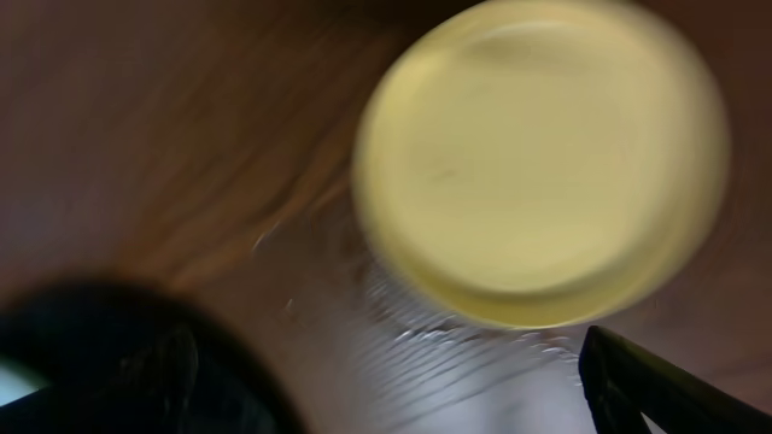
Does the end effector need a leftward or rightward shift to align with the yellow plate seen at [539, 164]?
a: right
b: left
a
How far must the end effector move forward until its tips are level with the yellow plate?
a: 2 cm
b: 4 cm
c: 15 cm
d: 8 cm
c
